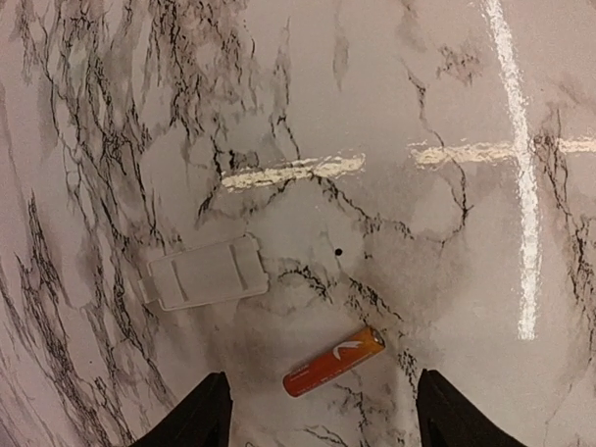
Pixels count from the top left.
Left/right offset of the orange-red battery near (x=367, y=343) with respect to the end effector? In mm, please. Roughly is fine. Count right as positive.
16
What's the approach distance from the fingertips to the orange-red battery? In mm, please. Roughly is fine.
20
